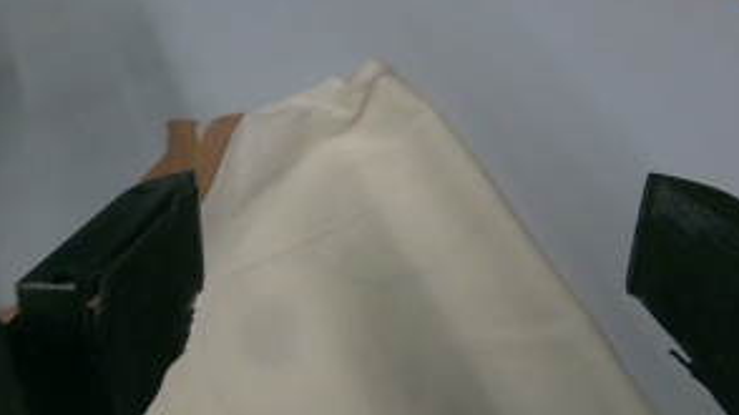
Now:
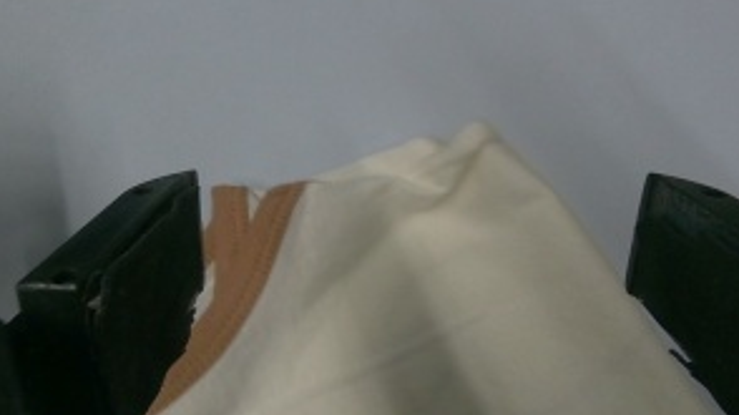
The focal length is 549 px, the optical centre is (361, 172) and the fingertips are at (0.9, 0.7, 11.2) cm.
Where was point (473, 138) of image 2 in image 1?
[371, 71]
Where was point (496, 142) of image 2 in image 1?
[390, 74]
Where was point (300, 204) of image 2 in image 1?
[237, 130]
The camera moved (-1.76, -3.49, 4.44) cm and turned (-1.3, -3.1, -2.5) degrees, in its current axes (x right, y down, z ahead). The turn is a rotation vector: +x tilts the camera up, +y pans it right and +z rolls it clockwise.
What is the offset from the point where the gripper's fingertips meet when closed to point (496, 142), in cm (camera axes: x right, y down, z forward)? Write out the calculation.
Match in image 1: (390, 74)
Lens distortion: small
With the camera's turn undone = (390, 74) rotated by (1.3, 3.1, 2.5) degrees = (425, 63)
Parallax in y = 63 − 142 = -79 px
Pixels from centre = 63 − 172 = -109 px
Depth = (focal length × move down − pixels from centre × move ahead) / parallax = (549 × (-3.49) − (-109) × 4.44) / (-79) = (-1916.01 − (-483.96)) / (-79) = -1432.05 / (-79) = 18.1 cm
Right of the camera = (x − centre x) × depth / focal length = (496 − 361) × 18.1 / 549 = 4.5 cm
Down from the camera = (y − centre y) × depth / focal length = (142 − 172) × 18.1 / 549 = -1.0 cm
Offset = (right, down, depth) − fingertips = (4.5, -1.0, 18.1) − (0.9, 0.7, 11.2) = (3.6, -1.7, 6.9) cm
Between the fingers? no
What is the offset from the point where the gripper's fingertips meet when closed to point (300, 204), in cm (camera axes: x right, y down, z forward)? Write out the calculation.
Match in image 1: (237, 130)
Lens distortion: small
With the camera's turn undone = (237, 130) rotated by (1.3, 3.1, 2.5) degrees = (270, 113)
Parallax in y = 113 − 204 = -91 px
Pixels from centre = 113 − 172 = -59 px
Depth = (focal length × move down − pixels from centre × move ahead) / parallax = (549 × (-3.49) − (-59) × 4.44) / (-91) = (-1916.01 − (-261.96)) / (-91) = -1654.05 / (-91) = 18.2 cm
Right of the camera = (x − centre x) × depth / focal length = (300 − 361) × 18.2 / 549 = -2.0 cm
Down from the camera = (y − centre y) × depth / focal length = (204 − 172) × 18.2 / 549 = 1.1 cm
Offset = (right, down, depth) − fingertips = (-2.0, 1.1, 18.2) − (0.9, 0.7, 11.2) = (-2.9, 0.4, 7.0) cm
Between the fingers? no
